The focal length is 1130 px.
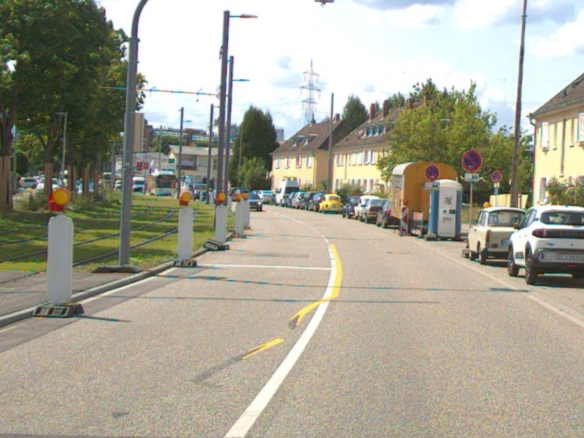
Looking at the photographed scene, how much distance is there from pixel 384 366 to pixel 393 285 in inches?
367

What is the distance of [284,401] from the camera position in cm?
872

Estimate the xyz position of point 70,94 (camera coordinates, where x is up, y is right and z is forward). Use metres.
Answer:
(6.43, -11.91, 63.39)

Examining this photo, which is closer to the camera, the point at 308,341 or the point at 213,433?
the point at 213,433

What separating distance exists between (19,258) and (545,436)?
64.7 ft

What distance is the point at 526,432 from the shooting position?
7567 millimetres

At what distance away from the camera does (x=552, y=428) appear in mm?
7676

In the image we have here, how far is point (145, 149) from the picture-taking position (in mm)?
22729

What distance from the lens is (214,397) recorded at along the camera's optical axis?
29.4 feet

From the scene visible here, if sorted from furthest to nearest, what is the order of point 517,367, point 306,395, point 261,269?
point 261,269
point 517,367
point 306,395

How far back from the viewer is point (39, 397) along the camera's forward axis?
29.4 feet

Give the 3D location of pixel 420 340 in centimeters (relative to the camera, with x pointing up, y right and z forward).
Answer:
(-128, 142, 1248)

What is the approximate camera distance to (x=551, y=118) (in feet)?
199

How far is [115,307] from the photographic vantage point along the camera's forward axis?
15821 millimetres

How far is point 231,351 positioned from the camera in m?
11.6

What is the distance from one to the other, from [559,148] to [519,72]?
500 inches

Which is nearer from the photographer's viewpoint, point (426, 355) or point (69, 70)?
point (426, 355)

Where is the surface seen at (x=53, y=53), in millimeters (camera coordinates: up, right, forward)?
(7094, -10617, 52575)

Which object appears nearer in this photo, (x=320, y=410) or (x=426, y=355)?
(x=320, y=410)

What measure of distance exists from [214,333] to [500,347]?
3.22m

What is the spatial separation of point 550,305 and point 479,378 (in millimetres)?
7348

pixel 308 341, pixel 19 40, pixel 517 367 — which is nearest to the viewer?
pixel 517 367

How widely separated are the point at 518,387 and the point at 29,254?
19.5 m
